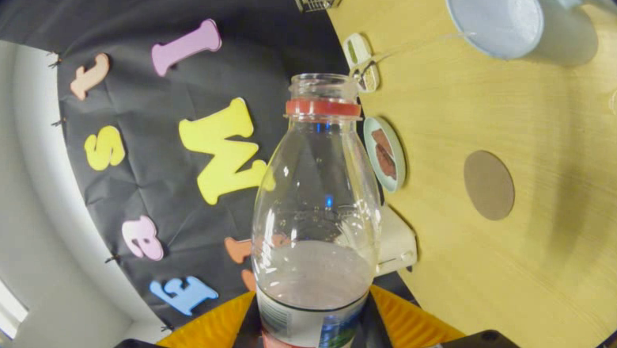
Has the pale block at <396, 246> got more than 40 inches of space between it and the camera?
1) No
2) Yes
1)
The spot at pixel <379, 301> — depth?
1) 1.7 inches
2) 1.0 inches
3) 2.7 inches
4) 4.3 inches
4)
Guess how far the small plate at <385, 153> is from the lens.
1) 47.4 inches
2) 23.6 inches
2)
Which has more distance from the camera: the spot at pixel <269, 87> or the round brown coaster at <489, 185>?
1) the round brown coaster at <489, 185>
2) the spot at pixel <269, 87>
2)
